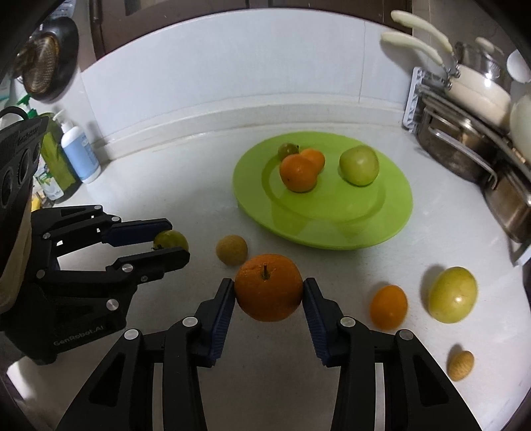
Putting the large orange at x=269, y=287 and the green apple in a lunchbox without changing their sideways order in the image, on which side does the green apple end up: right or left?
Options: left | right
right
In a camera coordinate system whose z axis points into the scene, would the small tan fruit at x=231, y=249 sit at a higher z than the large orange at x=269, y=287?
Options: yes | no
yes
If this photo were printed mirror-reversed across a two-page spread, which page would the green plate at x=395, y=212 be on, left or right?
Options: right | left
left
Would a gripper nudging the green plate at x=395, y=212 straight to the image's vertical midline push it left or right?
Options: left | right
left
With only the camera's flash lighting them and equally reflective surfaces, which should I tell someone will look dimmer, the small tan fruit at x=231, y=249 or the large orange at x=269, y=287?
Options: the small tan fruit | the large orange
the small tan fruit
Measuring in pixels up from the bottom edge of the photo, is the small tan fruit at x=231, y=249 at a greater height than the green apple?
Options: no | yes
no
